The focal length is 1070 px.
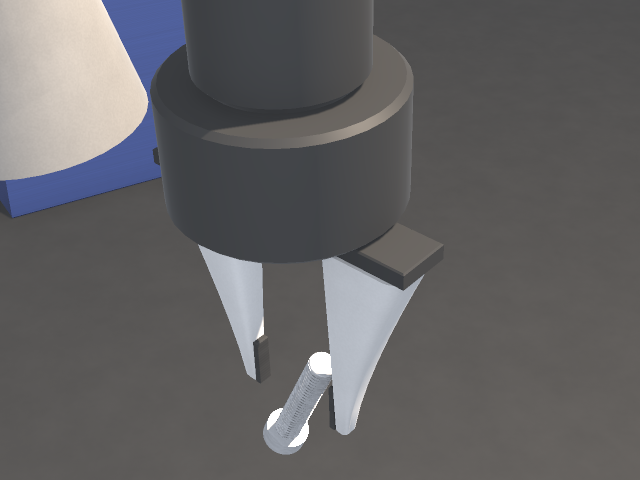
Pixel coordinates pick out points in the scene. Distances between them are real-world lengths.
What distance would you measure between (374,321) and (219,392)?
118.6 centimetres

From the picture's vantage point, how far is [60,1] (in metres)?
0.34

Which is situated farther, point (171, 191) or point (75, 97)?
point (75, 97)

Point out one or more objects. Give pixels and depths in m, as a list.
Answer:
- bolt (298,407): 0.368 m

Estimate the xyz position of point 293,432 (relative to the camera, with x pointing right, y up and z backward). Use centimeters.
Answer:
(-0.9, -6.8, -38.2)

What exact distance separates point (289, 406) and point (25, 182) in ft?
5.05

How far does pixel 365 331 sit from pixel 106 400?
1196mm

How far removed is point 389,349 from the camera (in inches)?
61.06

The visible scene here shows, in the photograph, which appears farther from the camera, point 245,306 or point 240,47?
point 245,306

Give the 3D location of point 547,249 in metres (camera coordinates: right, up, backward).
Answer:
(0.375, -0.016, -1.773)

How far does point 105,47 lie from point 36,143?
4.1 centimetres

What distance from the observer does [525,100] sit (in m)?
2.25

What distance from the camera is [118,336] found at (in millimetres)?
1574

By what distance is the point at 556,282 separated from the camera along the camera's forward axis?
5.556ft

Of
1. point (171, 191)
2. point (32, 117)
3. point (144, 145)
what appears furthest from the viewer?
point (144, 145)

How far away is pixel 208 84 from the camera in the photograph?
0.28 meters

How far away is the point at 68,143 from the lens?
356mm

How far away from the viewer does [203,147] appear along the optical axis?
0.902 ft
